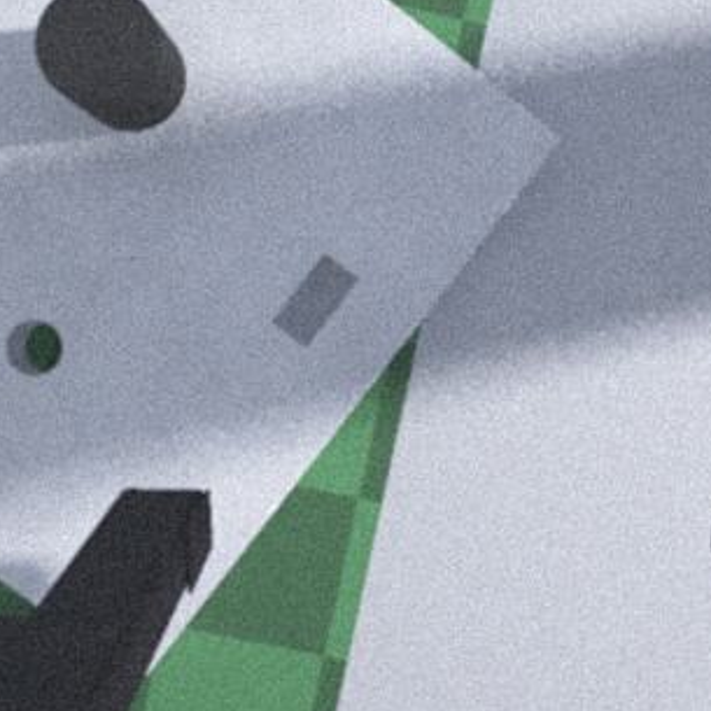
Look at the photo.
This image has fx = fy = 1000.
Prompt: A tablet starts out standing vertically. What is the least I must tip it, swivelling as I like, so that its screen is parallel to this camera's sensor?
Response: roughly 87°

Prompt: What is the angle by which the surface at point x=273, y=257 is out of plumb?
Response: roughly 90°

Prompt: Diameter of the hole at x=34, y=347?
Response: roughly 1.5 centimetres

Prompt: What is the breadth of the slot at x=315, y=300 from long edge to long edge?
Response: roughly 1.2 centimetres

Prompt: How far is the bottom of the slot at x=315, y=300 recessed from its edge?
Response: roughly 1.3 centimetres

